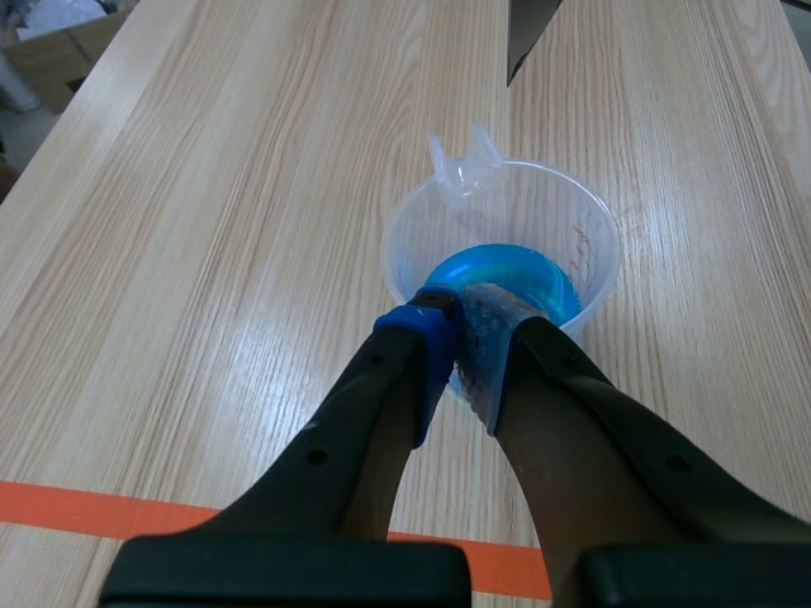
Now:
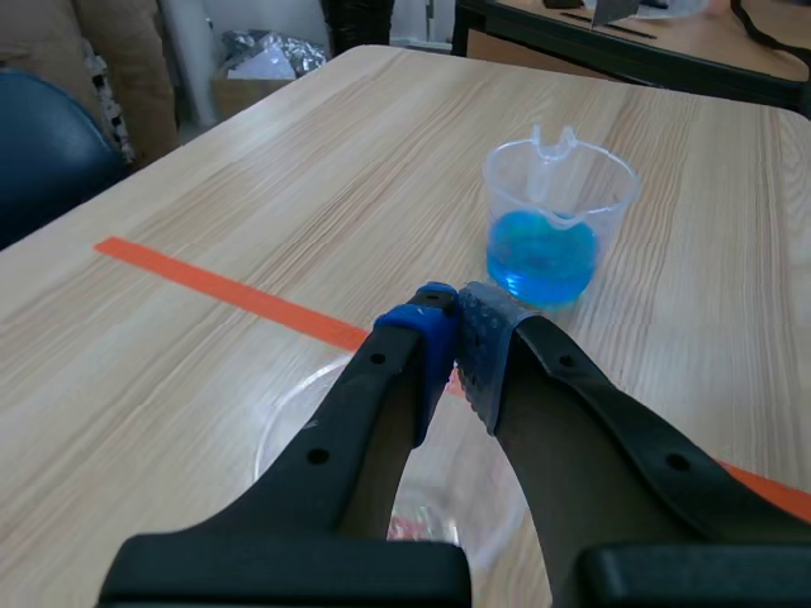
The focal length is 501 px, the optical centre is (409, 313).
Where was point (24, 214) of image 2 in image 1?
out of view
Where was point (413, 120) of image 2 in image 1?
[259, 106]
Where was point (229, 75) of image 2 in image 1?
[21, 35]
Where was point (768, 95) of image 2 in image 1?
out of view
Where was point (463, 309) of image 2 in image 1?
on the gripper
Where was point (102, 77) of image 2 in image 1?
out of view
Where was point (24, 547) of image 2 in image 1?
out of view
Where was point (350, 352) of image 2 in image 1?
hidden
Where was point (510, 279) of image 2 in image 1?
hidden
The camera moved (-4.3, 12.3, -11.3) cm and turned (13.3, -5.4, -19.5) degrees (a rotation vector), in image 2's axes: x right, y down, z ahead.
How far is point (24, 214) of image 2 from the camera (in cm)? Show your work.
In image 1: out of view, so can't triangulate
Depth by eye ≈ 48.6 cm
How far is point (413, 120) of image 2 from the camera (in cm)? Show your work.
In image 1: (259, 106)
Lens distortion: small
Corrected for the turn = (259, 106) rotated by (-13.3, 5.4, 19.5) degrees = (369, 206)
Parallax in y = 206 − 120 = 86 px
Pixels from centre = 206 − 313 = -107 px
Depth = (focal length × move down − pixels from centre × move ahead) / parallax = (501 × 12.3 − (-107) × (-11.3)) / 86 = (6162.3 − 1209.1) / 86 = 4953.2 / 86 = 57.6 cm
